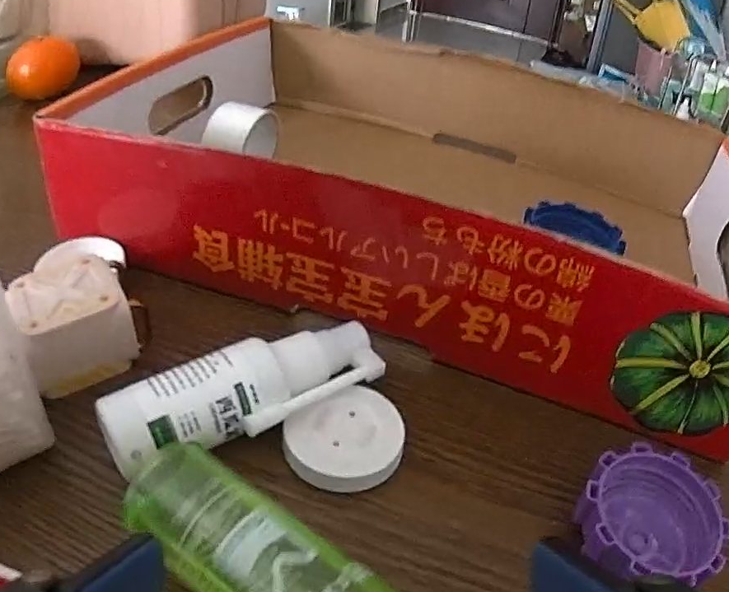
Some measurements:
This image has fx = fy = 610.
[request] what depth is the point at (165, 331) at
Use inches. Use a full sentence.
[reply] The point at (165, 331) appears at a camera distance of 9.5in.
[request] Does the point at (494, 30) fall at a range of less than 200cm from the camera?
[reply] no
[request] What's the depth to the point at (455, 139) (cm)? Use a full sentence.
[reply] The range from the camera to the point at (455, 139) is 41.5cm.
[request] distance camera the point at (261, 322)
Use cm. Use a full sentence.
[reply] The point at (261, 322) is at a depth of 24.9cm.
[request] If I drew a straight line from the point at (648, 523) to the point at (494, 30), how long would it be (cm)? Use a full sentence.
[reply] distance from the point at (648, 523) to the point at (494, 30) is roughly 475.7cm
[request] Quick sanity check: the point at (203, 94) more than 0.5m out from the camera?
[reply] no
